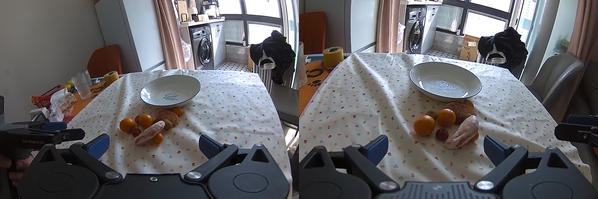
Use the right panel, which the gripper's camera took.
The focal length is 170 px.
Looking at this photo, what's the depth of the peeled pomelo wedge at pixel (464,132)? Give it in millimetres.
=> 302 millimetres or so.
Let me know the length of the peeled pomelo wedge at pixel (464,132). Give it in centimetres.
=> close to 7.8 centimetres
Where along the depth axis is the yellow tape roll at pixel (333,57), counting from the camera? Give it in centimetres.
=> 49.4 centimetres.
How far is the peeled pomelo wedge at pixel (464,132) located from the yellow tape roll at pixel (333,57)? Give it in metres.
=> About 0.505 metres, straight-line.
